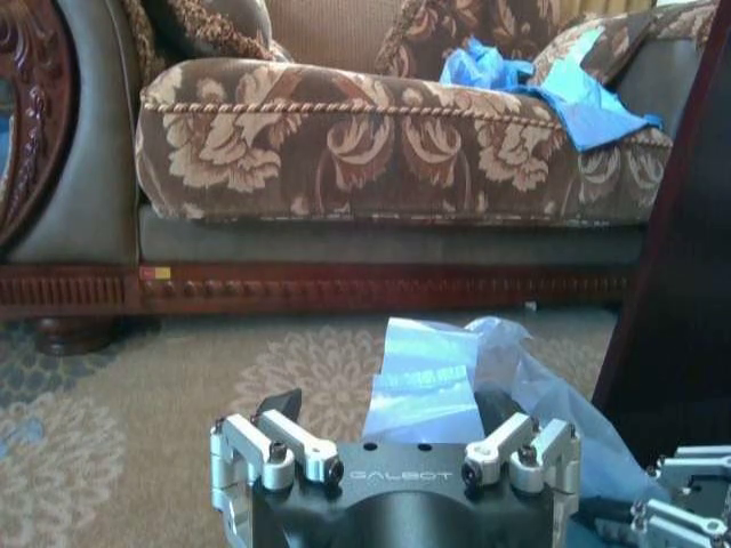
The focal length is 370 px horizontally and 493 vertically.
| farther from viewpoint the point at (147, 507) vs the point at (559, 31) | point at (559, 31) |
| farther from viewpoint the point at (241, 496) vs the point at (699, 385) | point at (699, 385) |
| farther from viewpoint the point at (579, 29) vs the point at (195, 486) | point at (579, 29) |
| camera range to the point at (464, 143) (inches) | 31.0 |
